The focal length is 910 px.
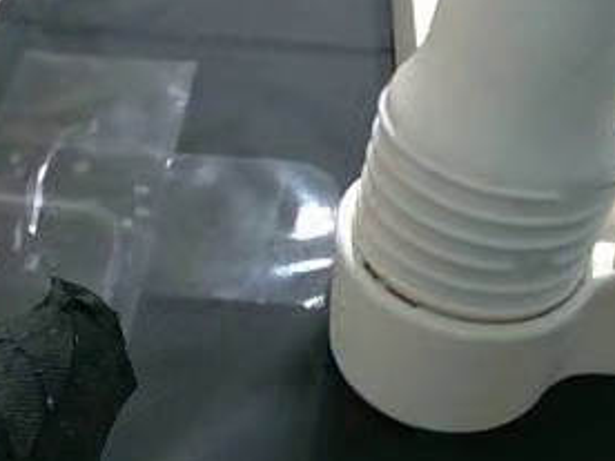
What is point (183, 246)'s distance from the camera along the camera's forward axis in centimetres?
23.8

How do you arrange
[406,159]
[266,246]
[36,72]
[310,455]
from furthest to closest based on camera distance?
[36,72] → [266,246] → [310,455] → [406,159]

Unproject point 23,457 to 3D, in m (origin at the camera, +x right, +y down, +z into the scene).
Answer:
(-0.023, 0.018, 0.074)

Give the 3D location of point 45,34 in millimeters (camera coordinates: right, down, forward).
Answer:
(-90, -67, 314)

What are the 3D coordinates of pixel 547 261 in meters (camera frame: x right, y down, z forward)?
(0.042, 0.006, 0.158)

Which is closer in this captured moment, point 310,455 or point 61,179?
point 310,455

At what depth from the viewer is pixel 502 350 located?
0.561 feet

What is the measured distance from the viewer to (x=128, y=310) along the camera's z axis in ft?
0.723

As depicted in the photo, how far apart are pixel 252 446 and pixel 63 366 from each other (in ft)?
0.379

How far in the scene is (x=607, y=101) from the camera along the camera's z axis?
14.1 cm

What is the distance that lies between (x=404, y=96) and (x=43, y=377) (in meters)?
0.090

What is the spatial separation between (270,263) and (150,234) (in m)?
0.033

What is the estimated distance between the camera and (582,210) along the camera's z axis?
0.496 ft

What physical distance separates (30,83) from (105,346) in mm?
216

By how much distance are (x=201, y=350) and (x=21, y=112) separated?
0.112 m

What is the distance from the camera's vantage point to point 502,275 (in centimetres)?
16.1

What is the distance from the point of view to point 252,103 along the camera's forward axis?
28.9 centimetres

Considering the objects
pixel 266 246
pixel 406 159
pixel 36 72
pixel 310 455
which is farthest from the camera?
pixel 36 72

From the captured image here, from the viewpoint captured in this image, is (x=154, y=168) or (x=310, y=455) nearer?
(x=310, y=455)

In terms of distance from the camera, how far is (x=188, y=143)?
27.2 centimetres

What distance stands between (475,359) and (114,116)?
152 millimetres

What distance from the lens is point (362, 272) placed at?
0.586 ft

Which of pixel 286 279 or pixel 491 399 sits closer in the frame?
pixel 491 399
